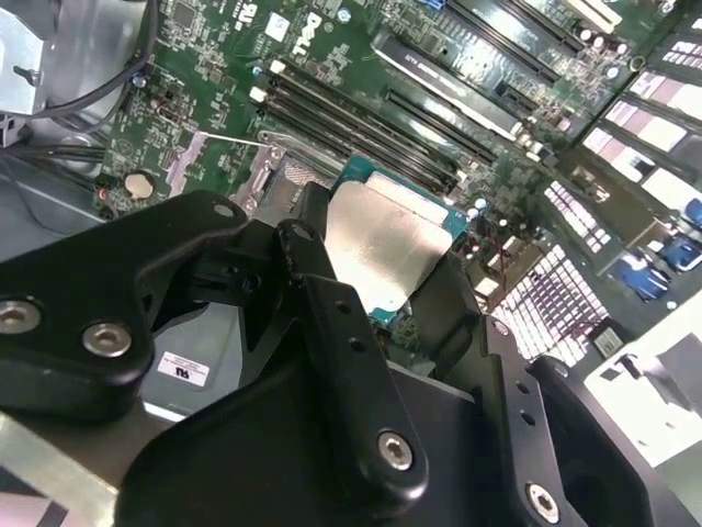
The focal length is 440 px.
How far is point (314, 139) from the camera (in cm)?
30.4
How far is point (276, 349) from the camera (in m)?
0.091
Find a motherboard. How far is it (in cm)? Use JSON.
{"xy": [464, 96], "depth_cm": 22.2}
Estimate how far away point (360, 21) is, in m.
0.265
